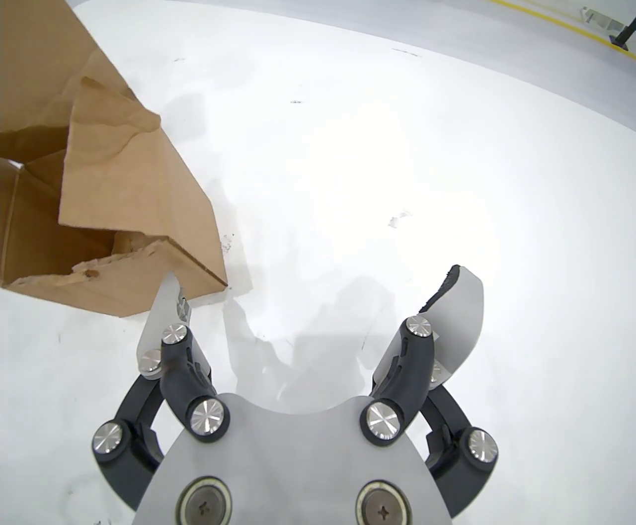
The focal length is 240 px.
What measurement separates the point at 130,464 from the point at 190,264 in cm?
8.4

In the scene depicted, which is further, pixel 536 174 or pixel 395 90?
pixel 395 90

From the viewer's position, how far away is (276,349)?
0.156 meters

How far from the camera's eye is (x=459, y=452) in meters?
0.063

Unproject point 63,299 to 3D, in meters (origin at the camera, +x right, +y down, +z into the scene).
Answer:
(-0.122, 0.021, 0.120)

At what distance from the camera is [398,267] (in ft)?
0.551

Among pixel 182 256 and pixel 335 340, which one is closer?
pixel 182 256

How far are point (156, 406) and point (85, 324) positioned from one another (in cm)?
14.4

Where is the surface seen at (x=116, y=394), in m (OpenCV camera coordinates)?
(-0.121, 0.090, 0.154)

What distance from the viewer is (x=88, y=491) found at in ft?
0.439

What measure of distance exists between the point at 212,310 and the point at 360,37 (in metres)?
0.346

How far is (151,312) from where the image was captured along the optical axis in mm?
97

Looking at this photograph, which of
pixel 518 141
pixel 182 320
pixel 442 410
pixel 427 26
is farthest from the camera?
pixel 427 26

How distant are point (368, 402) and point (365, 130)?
0.733 feet

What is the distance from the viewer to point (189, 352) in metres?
0.082

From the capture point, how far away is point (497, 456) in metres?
0.061

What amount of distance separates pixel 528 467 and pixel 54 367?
0.314 metres

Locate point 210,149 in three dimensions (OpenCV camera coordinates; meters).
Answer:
(-0.085, -0.102, 0.221)

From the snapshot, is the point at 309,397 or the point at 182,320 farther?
the point at 309,397

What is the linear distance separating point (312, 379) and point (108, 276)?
12.4cm

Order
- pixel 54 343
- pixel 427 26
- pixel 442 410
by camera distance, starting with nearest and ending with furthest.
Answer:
pixel 442 410 < pixel 54 343 < pixel 427 26

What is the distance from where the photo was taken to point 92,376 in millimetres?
159

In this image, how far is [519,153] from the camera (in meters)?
0.194
